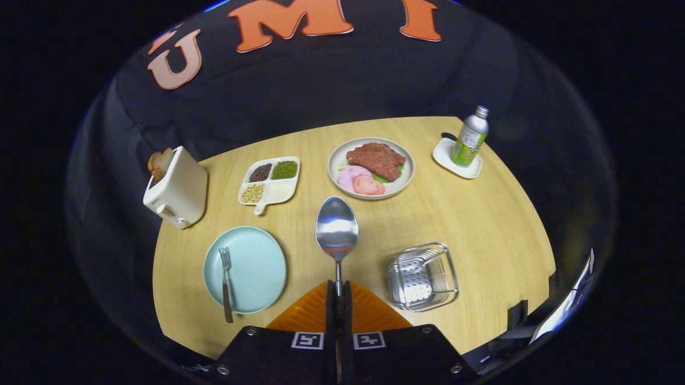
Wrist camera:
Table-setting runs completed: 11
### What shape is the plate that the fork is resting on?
Round

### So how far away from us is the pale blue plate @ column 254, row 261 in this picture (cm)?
33.4 cm

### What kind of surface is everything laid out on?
A light wooden table

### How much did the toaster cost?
I can't tell the toaster's price from a photo.

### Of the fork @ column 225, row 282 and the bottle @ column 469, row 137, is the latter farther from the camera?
Yes

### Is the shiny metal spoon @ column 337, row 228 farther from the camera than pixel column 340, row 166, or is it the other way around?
Pixel column 340, row 166

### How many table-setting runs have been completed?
11 runs

